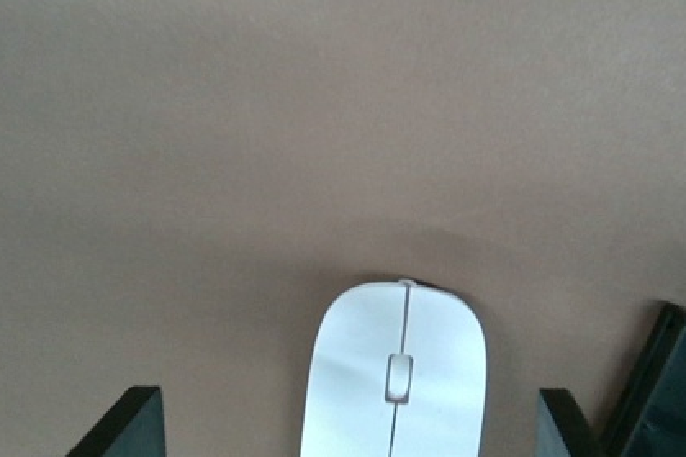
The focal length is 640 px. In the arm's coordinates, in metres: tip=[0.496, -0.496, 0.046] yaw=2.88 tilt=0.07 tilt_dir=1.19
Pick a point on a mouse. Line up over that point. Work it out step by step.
Mouse: pixel (397, 374)
Where the gripper would land: (357, 375)
Offset right in the picture ≈ 0.012 m
Offset up in the picture ≈ 0.001 m
Picture right, in the arm's axes = (cos(yaw), sin(yaw)) = (cos(2.88), sin(2.88)) = (-0.966, 0.259)
Picture up, in the arm's axes = (-sin(yaw), cos(yaw)) = (-0.259, -0.966)
Move = offset right * picture right + offset up * picture up = 0.012 * (-0.966, 0.259) + 0.001 * (-0.259, -0.966) = (-0.012, 0.002) m
New position = tip + move = (0.496, -0.496) + (-0.012, 0.002) = (0.484, -0.494) m
Distance to move = sqrt((-0.012)^2 + 0.002^2) = 0.012 m
Lined up to begin with (within 0.02 m)? 0.012 < 0.02, so yes
